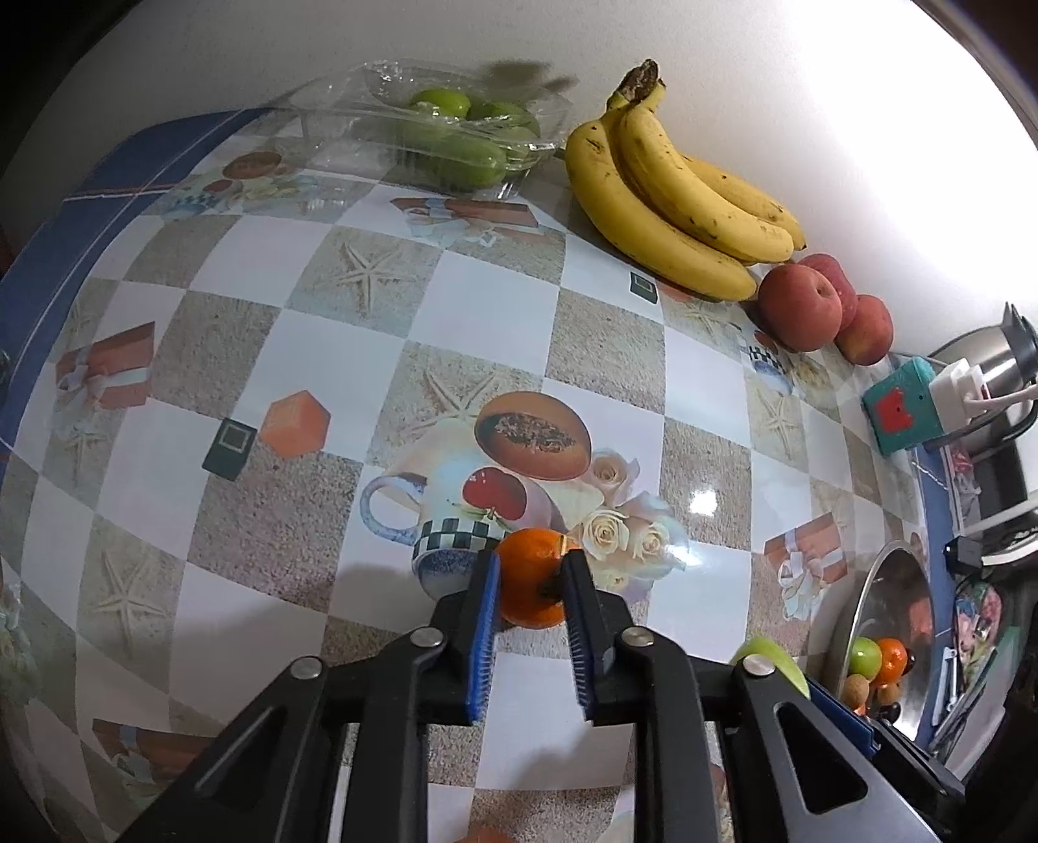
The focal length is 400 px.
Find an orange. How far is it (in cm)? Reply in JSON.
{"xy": [531, 554], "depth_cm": 12.9}
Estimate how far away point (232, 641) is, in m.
0.112
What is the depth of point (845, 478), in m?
0.246
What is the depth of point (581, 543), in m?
0.167
